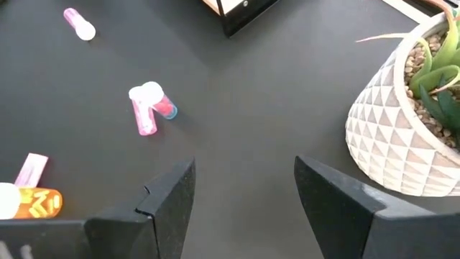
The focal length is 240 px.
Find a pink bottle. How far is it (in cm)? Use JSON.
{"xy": [147, 129], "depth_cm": 30.5}
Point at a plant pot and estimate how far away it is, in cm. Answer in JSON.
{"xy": [405, 159], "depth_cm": 17.4}
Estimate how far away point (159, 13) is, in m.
0.382
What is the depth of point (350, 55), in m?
0.304
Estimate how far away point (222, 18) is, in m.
0.312
